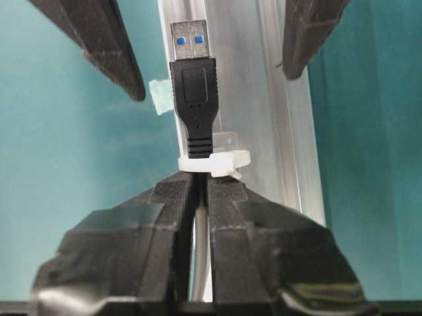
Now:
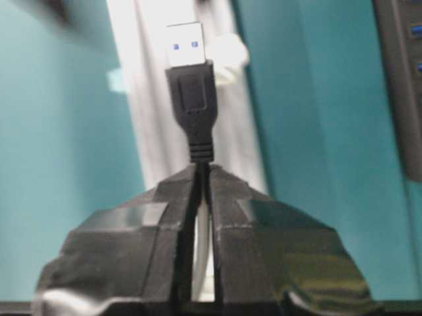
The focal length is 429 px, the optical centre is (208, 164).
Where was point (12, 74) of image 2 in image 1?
out of view
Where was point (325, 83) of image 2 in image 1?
out of view
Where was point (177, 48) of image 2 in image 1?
moved
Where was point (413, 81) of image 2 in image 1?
out of view
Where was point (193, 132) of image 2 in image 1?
moved
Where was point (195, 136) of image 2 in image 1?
moved
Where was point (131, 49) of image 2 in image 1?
out of view
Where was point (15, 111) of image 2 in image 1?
out of view
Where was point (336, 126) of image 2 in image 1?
out of view
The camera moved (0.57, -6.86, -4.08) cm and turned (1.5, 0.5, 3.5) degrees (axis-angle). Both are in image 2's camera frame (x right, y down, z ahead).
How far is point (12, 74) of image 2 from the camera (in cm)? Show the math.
Match in image 1: out of view, so can't triangulate
Depth ~ 23.7 cm
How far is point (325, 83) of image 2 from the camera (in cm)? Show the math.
Match in image 1: out of view, so can't triangulate
Depth ~ 24.8 cm
